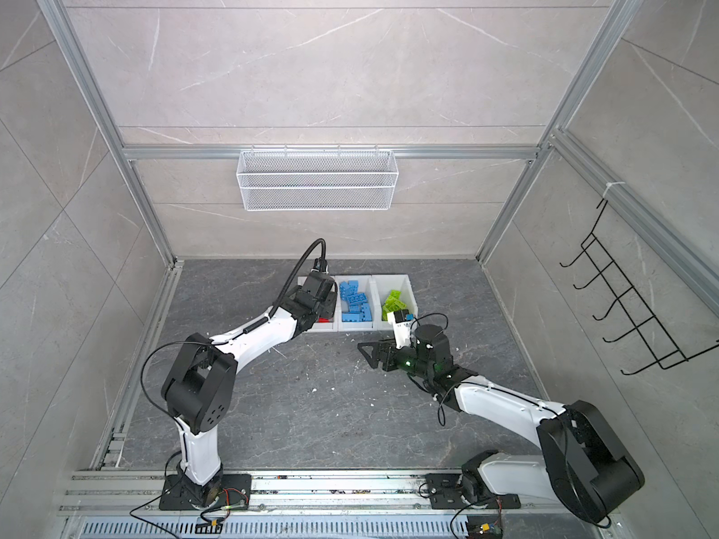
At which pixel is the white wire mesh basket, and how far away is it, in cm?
(371, 187), 89.6 cm
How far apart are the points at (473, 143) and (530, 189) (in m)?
0.25
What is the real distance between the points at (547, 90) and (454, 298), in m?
0.62
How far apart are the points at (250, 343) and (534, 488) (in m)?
0.51
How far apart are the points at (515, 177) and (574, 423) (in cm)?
80.6
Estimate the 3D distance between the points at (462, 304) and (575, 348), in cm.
33.0
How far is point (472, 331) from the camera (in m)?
1.04
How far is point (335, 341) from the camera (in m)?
1.01
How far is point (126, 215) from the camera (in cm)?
98.0
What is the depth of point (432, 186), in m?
1.04
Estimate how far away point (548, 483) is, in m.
0.49
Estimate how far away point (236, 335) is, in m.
0.55
